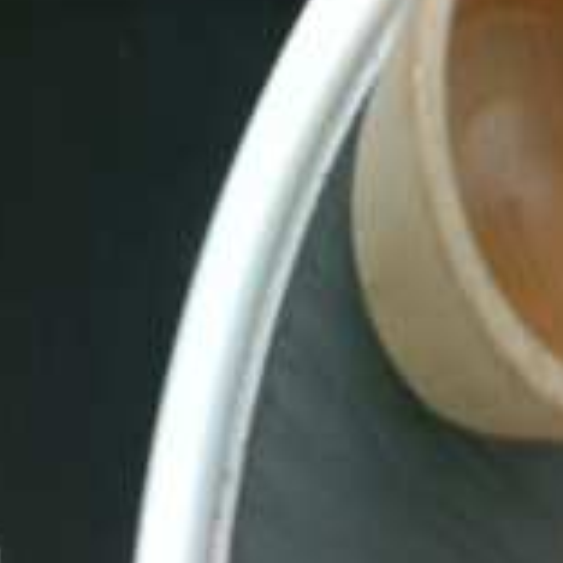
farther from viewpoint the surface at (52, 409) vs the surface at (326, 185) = the surface at (52, 409)
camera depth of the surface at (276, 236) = 176 mm
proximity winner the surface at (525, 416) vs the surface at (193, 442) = the surface at (525, 416)
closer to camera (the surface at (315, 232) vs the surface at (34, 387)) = the surface at (315, 232)
